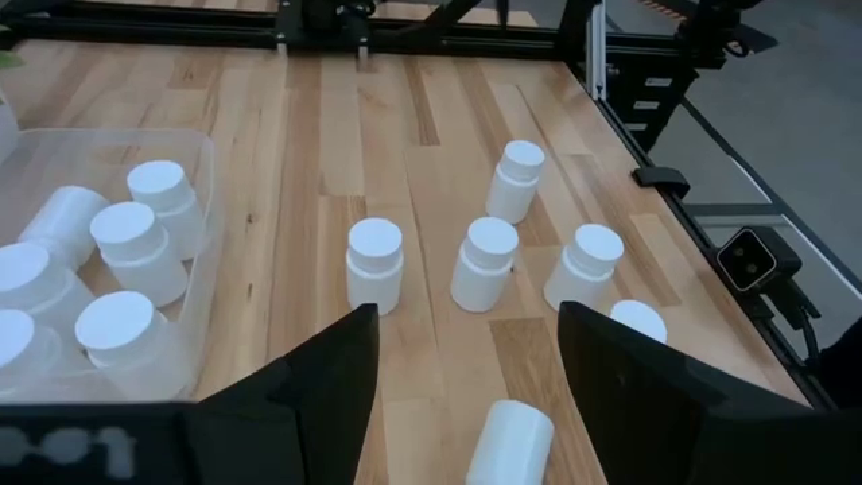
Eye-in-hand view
The distance from the fingertips to the bottle near (519,167) is 28.0 centimeters.
